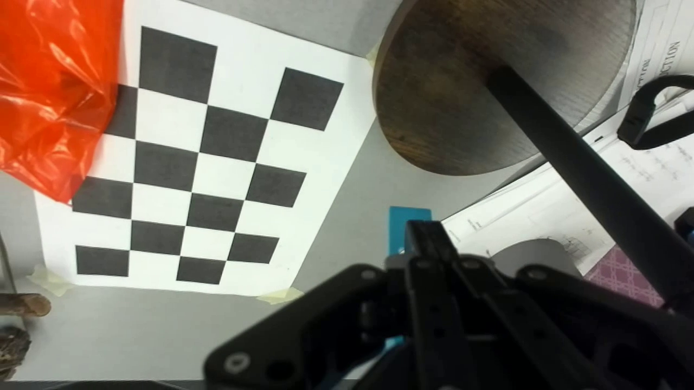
Input: At which pixel can you see an orange-red plastic bag, and how far away, in centimetres? Answer "n/a" if you can't see it.
Output: [55, 92], 22.4 centimeters
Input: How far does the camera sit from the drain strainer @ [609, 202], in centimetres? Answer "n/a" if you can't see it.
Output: n/a
